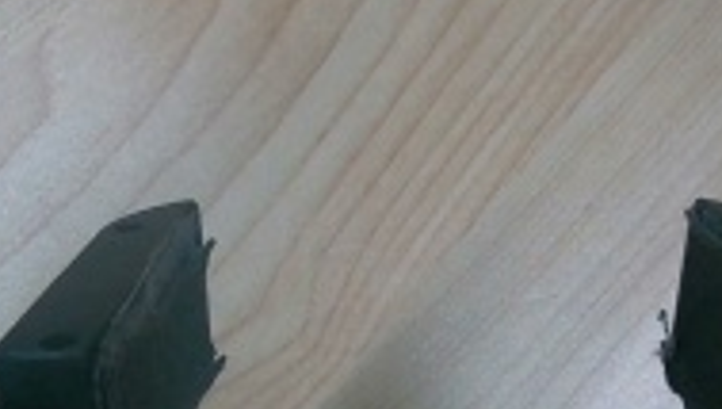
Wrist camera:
<question>Which is farther out, the spot at pixel (445, 395) or the spot at pixel (567, 21)?</question>
<answer>The spot at pixel (567, 21).</answer>
<question>How far away does the spot at pixel (445, 407) sit from the point where this was shot?</question>
<answer>About 147 millimeters.</answer>
<question>What distance is there between the spot at pixel (567, 21) and the spot at pixel (445, 395)?</question>
<answer>About 86 millimeters.</answer>
<question>So how far away from us is the spot at pixel (700, 181) in this picture?</question>
<answer>About 171 millimeters.</answer>
